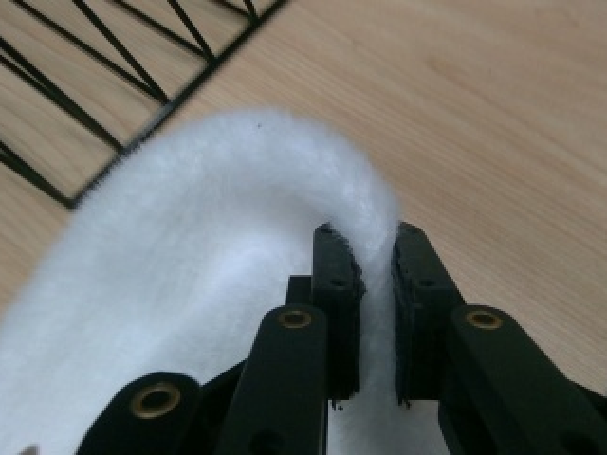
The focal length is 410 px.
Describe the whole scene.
A black gripper is pinching the edge of a soft, fuzzy white item over a light wood-grain surface. Part of a black wire rack or basket is visible at the top left.
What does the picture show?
A black two-jaw gripper holds a fluffy white item above a wood-grain surface, near a black wire frame.
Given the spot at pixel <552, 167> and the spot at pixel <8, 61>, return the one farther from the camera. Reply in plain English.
Farther: the spot at pixel <8, 61>
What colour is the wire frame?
The wire frame is black.
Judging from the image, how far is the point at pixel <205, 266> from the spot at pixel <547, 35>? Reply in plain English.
I get 19.0 centimetres.
